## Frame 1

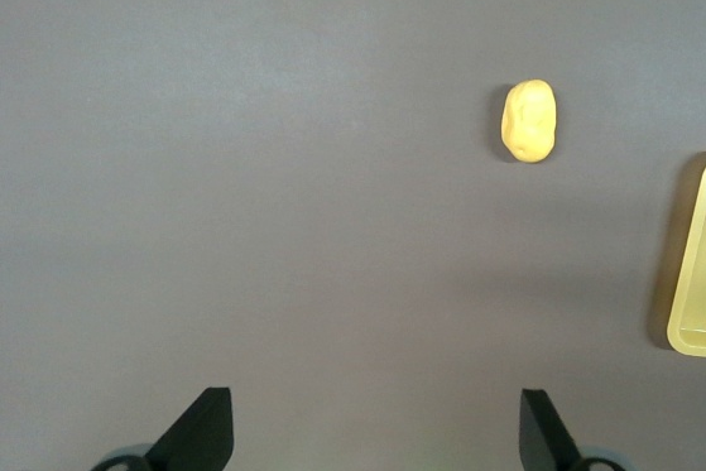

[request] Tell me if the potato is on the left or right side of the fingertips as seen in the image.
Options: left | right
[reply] right
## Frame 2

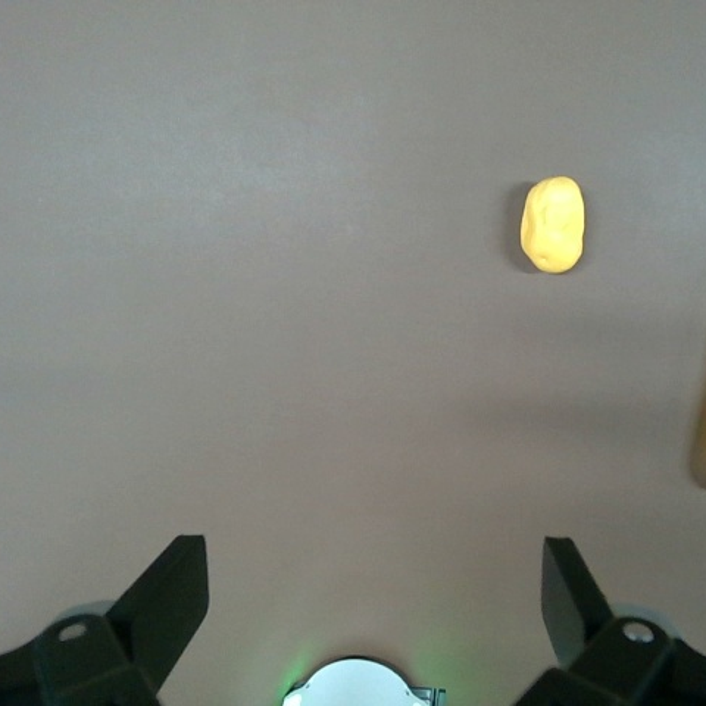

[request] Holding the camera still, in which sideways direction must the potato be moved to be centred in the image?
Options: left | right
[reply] left
